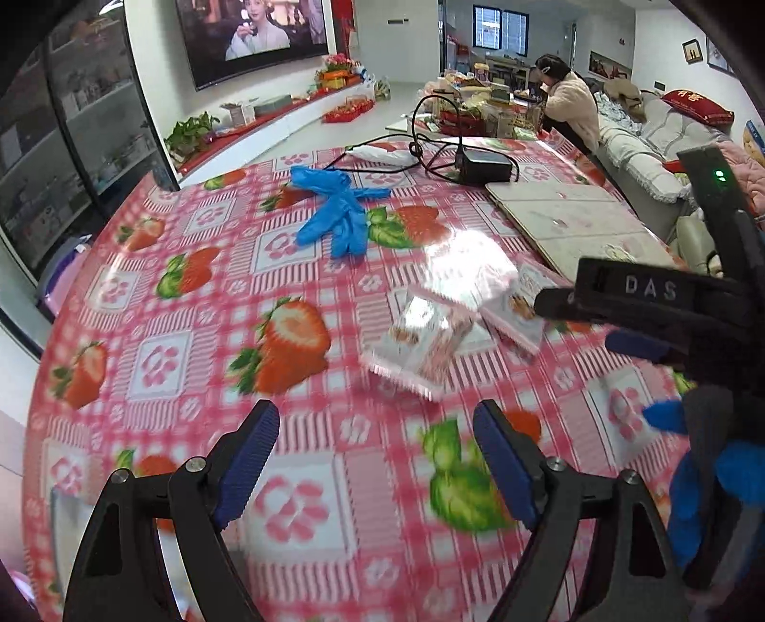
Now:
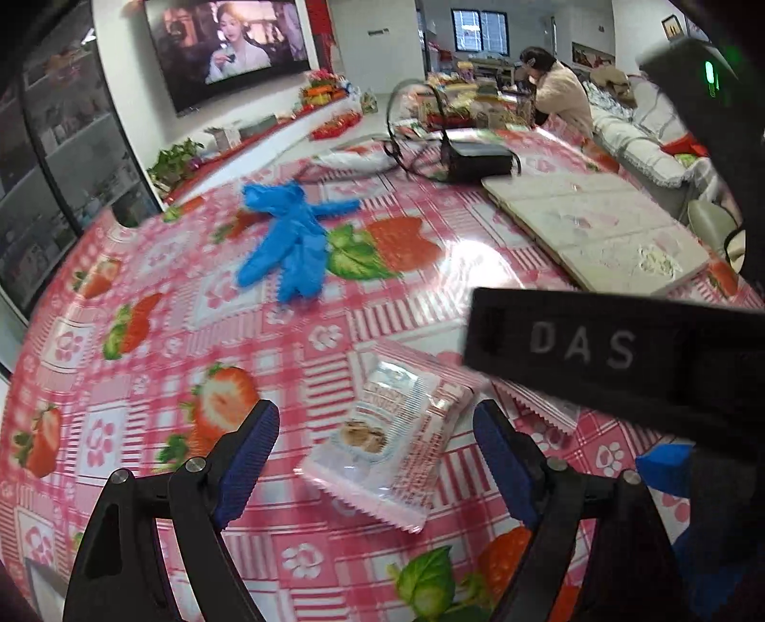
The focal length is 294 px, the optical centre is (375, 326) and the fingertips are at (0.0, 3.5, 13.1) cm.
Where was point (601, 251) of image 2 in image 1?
[571, 245]
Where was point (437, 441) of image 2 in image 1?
[448, 344]
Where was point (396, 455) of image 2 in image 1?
[423, 350]
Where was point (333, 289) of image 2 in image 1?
[374, 251]
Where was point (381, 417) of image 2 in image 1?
[415, 326]
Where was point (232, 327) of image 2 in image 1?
[292, 273]
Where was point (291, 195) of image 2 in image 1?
[340, 180]
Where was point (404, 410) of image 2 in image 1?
[428, 324]
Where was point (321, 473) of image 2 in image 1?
[375, 360]
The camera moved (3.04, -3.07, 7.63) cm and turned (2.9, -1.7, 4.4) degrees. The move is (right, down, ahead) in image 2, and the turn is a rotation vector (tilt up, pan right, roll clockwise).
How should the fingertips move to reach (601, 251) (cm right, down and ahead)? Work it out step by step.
Match in image 1: (571, 245)
Lens distortion: too large to triangulate
Depth: about 17.7 cm
Right of the camera: about 17.9 cm
Down from the camera: about -6.0 cm
From the fingertips = (right, down, depth) - fingertips = (17.9, -6.0, 17.7) - (0.0, 3.5, 13.1) = (17.9, -9.5, 4.6) cm
Between the fingers? no
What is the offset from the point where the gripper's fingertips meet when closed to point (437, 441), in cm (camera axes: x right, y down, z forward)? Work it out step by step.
Match in image 1: (448, 344)
Lens distortion: too large to triangulate
Depth: about 11.5 cm
Right of the camera: about 2.6 cm
Down from the camera: about 4.8 cm
From the fingertips = (right, down, depth) - fingertips = (2.6, 4.8, 11.5) - (0.0, 3.5, 13.1) = (2.6, 1.3, -1.6) cm
Between the fingers? maybe
